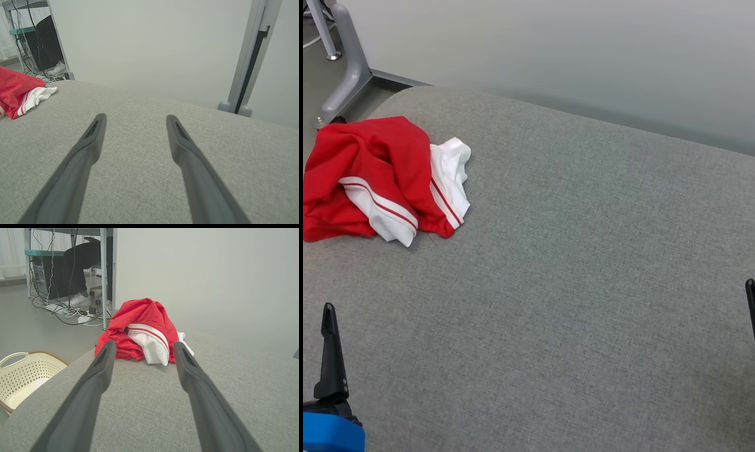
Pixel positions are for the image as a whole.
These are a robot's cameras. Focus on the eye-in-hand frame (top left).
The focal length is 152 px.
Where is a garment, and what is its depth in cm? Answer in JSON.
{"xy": [1, 87], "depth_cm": 35.0}
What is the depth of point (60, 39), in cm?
94.0
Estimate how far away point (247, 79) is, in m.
0.505
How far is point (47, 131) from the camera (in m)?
0.287
